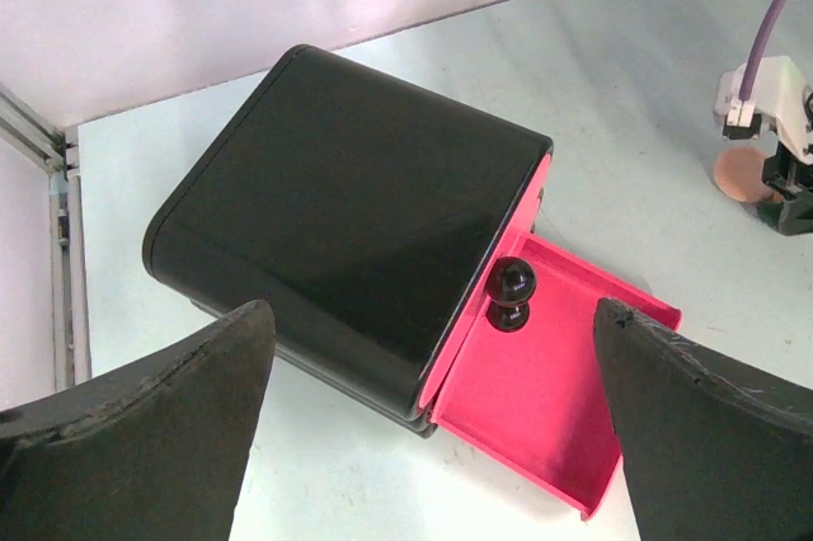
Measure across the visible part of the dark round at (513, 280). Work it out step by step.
Physical span ≈ 2.9 cm
Edges: (503, 305), (522, 260)
Span in pixels = √((522 - 503)² + (305 - 260)²) = 49 px
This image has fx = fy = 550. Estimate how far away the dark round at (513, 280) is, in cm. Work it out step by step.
Depth = focal length × physical span / span in pixels = 550 × 2.9 / 49 = 32.6 cm
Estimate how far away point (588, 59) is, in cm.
59.6
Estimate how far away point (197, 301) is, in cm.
33.3
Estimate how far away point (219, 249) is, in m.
0.321
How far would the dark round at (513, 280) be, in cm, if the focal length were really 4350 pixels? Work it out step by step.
Depth = focal length × physical span / span in pixels = 4350 × 2.9 / 49 = 257.4 cm
